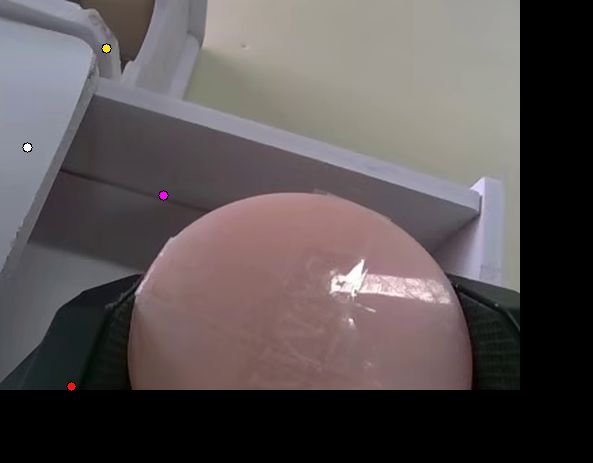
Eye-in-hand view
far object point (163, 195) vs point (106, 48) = point (163, 195)
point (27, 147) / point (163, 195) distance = 45 mm
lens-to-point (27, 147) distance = 98 mm
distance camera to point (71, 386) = 67 mm
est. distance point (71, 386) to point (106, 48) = 74 mm
